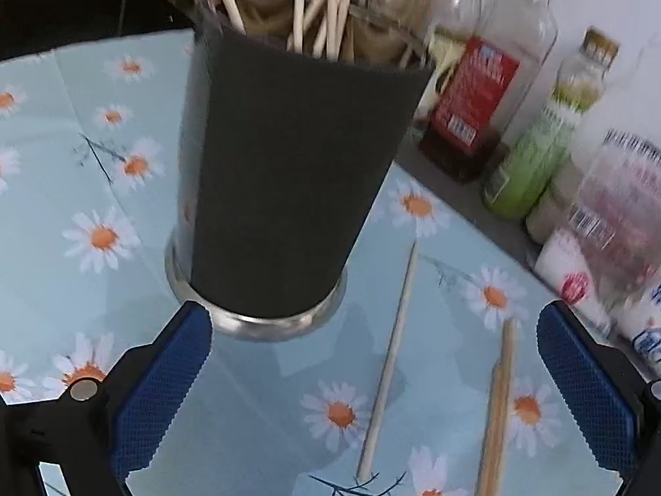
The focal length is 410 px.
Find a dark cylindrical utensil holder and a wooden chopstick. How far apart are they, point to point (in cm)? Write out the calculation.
Dark cylindrical utensil holder: pixel (287, 141), depth: about 14.5 cm
Wooden chopstick: pixel (492, 456), depth: about 19.6 cm
Gap across the image: about 20.2 cm
Depth gap = 19.6 - 14.5 = 5.1 cm
Distance = sqrt(gap across the image^2 + depth gap^2) = sqrt(20.2^2 + 5.1^2) = 20.8 cm
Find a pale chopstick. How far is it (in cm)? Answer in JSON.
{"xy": [411, 263], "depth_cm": 30.3}
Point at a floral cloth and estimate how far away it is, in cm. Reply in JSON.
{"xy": [45, 215], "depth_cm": 20.8}
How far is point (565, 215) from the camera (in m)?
0.326
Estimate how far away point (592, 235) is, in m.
0.302
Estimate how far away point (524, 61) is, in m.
0.344
